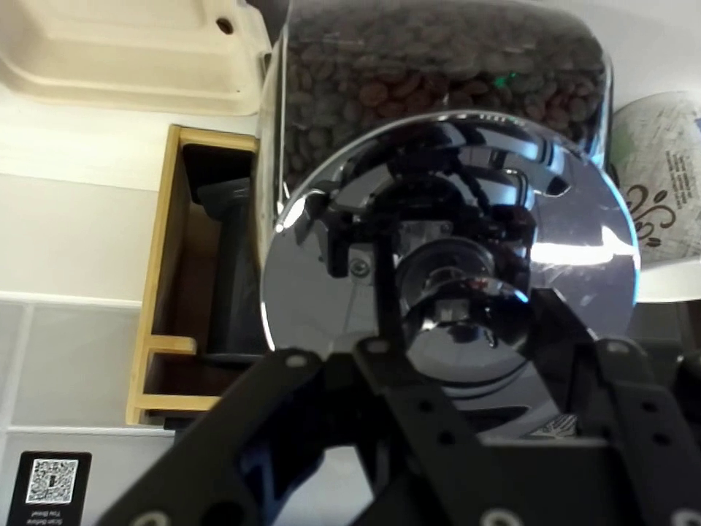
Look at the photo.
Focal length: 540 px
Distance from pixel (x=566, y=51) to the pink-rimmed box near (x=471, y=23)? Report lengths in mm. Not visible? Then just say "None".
None
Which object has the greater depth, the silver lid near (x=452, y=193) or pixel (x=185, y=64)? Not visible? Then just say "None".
pixel (x=185, y=64)
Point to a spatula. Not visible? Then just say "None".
None
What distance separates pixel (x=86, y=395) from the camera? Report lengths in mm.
430
